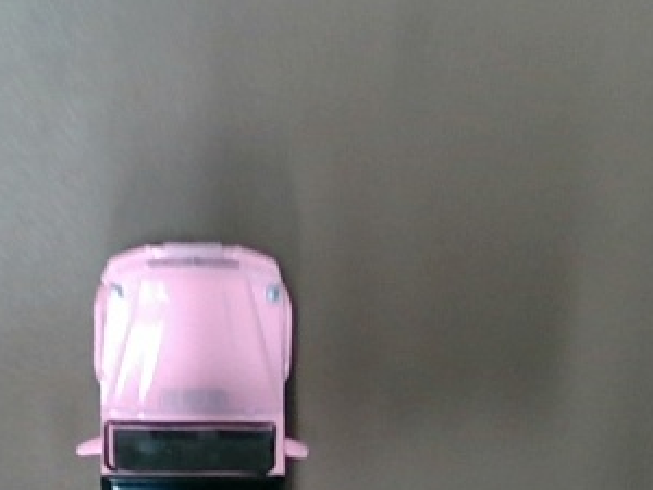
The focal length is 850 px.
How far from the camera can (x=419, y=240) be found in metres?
0.24

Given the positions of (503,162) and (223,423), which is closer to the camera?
(223,423)

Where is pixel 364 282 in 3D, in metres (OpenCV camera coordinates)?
(0.010, 0.011, 0.239)

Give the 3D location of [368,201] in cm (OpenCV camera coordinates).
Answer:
(1.1, -1.2, 23.7)

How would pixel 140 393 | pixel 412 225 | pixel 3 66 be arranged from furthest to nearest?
pixel 412 225
pixel 3 66
pixel 140 393

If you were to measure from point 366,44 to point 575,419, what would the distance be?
0.12 m

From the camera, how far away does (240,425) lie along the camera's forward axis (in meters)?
0.19

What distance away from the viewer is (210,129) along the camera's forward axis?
0.23m

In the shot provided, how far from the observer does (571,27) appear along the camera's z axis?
243 mm

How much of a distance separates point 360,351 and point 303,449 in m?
0.03

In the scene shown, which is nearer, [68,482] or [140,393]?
[140,393]

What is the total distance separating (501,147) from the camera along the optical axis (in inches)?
9.54

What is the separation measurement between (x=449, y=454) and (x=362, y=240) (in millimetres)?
67

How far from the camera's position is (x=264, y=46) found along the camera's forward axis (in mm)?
230

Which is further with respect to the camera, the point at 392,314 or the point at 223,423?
the point at 392,314

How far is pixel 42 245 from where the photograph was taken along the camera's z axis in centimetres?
22.3

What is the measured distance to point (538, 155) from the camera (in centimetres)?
24.4

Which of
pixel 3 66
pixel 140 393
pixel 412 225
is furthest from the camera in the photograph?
pixel 412 225

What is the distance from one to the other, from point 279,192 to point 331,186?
14mm

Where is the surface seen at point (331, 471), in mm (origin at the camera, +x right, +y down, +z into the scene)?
(1, 65, 241)

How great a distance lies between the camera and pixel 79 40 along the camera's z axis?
22.1cm

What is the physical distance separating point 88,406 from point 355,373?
76mm
